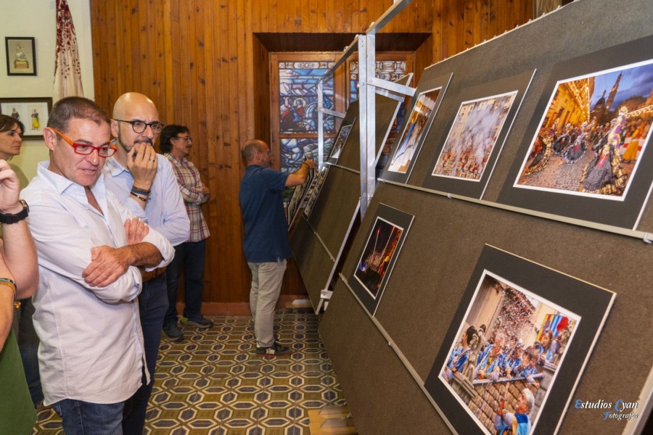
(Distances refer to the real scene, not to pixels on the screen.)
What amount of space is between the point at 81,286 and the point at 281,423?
1999mm

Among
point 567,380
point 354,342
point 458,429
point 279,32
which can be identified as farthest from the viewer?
point 279,32

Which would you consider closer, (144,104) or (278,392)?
(144,104)

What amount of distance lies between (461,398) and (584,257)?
43 cm

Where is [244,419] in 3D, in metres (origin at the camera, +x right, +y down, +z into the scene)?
(-0.54, 1.32, 3.30)

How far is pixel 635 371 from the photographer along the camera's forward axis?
2.52 feet

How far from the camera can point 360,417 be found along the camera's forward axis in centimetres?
165

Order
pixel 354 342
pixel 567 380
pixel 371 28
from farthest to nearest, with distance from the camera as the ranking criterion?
pixel 371 28
pixel 354 342
pixel 567 380

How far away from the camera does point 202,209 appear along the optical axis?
17.8 feet

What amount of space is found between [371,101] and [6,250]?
6.92 feet

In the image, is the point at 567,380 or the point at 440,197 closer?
the point at 567,380

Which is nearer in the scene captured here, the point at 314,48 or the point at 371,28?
the point at 371,28

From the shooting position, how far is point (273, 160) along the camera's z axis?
5.89 meters

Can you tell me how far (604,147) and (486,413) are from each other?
1.96ft

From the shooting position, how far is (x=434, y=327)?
4.60 feet

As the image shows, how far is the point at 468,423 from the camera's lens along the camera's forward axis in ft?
3.58

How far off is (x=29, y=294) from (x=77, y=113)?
628mm

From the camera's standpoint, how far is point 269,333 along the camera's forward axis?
436cm

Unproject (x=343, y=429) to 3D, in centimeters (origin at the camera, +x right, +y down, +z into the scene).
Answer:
(10, 126, 299)

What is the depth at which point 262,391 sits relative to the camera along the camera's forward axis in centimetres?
371

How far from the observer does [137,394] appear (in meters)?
2.27

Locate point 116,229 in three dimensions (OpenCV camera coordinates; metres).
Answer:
(-0.78, 0.04, 1.86)

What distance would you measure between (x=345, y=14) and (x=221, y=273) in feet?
9.98
